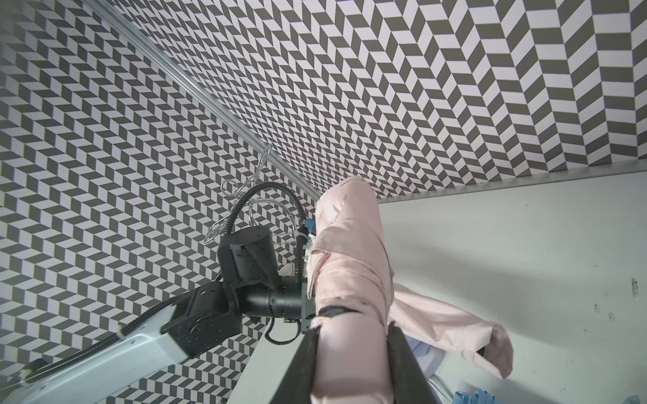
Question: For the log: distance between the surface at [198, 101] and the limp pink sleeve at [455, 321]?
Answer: 84.1 cm.

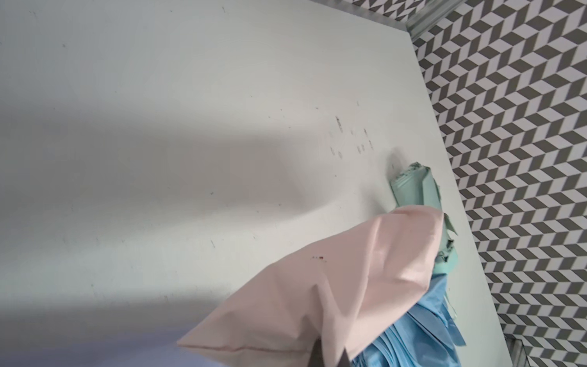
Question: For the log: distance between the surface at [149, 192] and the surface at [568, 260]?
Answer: 72.1 cm.

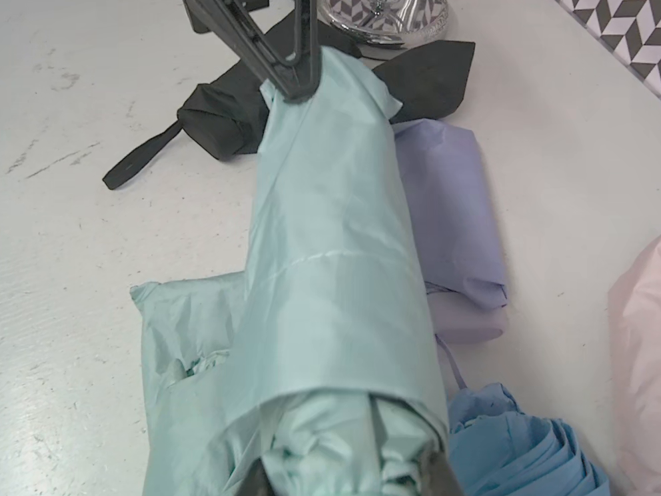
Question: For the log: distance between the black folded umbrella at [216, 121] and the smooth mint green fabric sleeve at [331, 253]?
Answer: 26.5 cm.

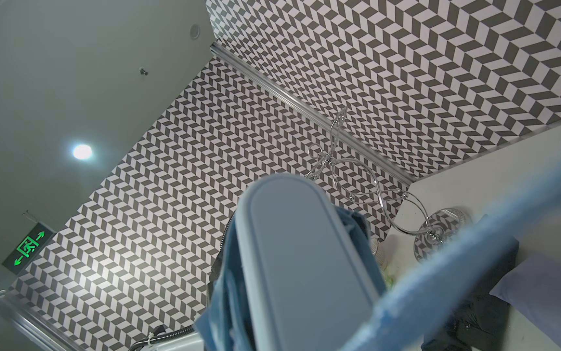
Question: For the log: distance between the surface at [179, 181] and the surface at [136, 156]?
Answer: 17.1 cm.

